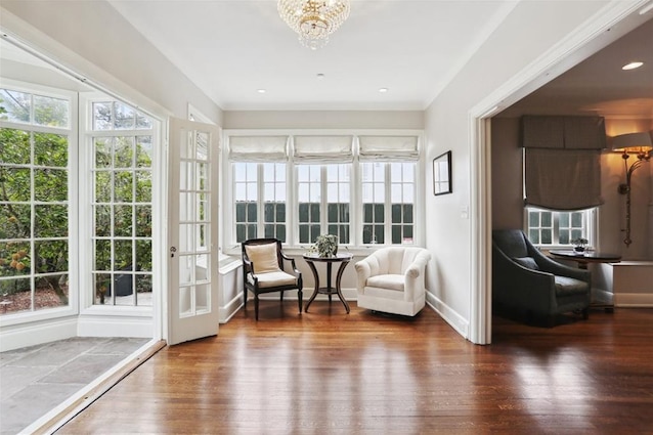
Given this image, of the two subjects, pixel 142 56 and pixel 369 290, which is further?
pixel 369 290

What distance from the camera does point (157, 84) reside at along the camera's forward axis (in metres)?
2.84

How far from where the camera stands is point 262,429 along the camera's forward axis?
1.84 m

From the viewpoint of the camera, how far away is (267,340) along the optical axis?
3.12 metres

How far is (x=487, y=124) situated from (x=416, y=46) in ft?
3.29

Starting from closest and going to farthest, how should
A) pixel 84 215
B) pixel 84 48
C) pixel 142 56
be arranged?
1. pixel 84 48
2. pixel 142 56
3. pixel 84 215

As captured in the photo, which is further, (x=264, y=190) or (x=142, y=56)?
(x=264, y=190)

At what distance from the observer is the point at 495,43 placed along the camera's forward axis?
8.57 ft

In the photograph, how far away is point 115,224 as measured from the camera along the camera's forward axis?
3277 millimetres

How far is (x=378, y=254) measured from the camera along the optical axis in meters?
4.30

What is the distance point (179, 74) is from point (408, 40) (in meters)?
2.32

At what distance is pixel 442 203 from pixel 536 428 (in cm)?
249

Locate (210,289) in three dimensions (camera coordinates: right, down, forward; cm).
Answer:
(-122, 75, 327)

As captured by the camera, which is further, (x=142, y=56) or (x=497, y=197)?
(x=497, y=197)

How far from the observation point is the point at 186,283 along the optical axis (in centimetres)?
315

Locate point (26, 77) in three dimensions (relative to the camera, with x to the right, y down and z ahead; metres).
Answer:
(-2.90, -1.35, 3.00)

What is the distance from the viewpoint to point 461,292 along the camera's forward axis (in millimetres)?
3326

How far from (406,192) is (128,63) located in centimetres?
366

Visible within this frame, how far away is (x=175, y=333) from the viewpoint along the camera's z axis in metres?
3.01

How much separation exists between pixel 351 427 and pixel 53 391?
7.05ft

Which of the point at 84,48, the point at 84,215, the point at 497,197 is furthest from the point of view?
the point at 497,197

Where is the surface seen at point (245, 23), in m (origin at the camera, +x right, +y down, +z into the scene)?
(-0.68, -1.61, 2.58)

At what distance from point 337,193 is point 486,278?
2392 millimetres
